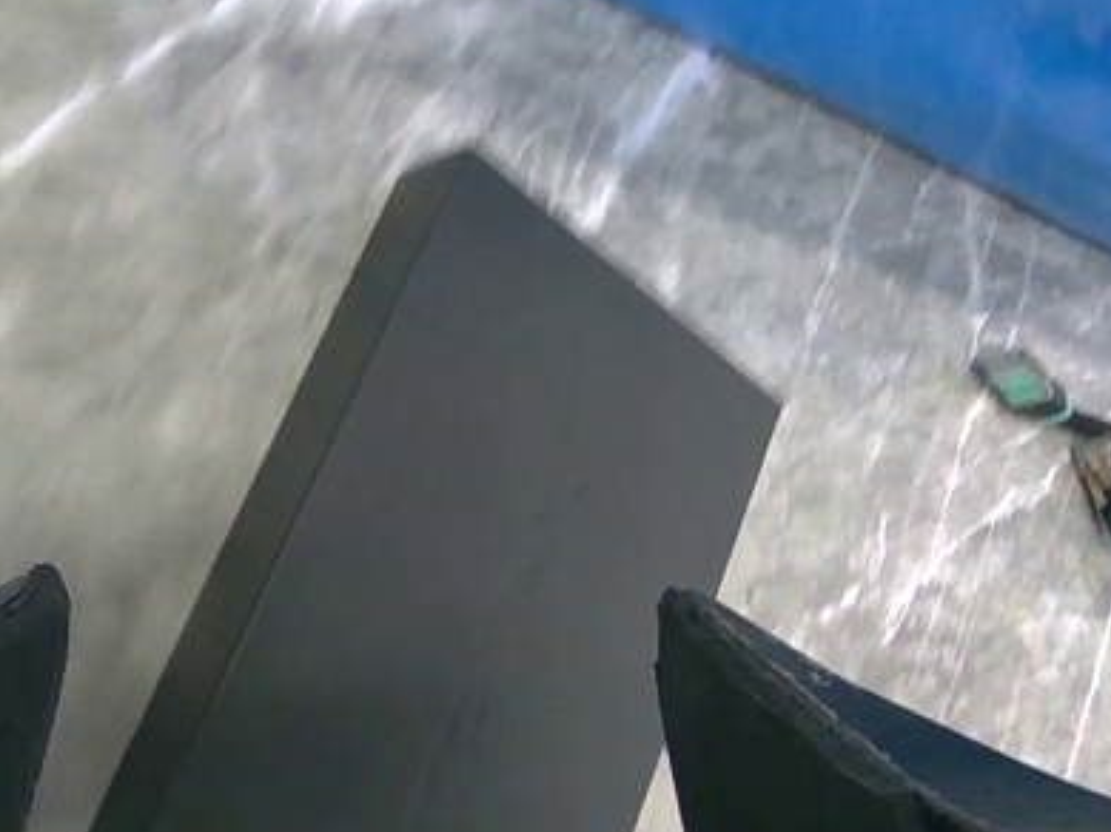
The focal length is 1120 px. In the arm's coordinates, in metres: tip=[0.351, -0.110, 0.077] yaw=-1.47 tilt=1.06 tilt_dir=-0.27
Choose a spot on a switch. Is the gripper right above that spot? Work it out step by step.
Switch: pixel (462, 636)
Going straight down, the gripper lands at: (210, 592)
Gap right in the image ≈ 0.045 m
Gap up in the image ≈ -0.008 m
Image right, in the arm's axes = (cos(yaw), sin(yaw)) = (cos(-1.47), sin(-1.47)) = (0.101, -0.995)
Image up, in the arm's axes = (-sin(yaw), cos(yaw)) = (0.995, 0.101)
Move = gap right × image right + gap up × image up = 0.045 × (0.101, -0.995) + (-0.008) × (0.995, 0.101) = (-0.003, -0.046) m
Goal = tip + move = (0.351, -0.110) + (-0.003, -0.046) = (0.348, -0.156) m
Length of the move = √((-0.003)² + (-0.046)²) = 0.046 m
Lined up (within 0.02 m)? 0.046 ≥ 0.02, so no
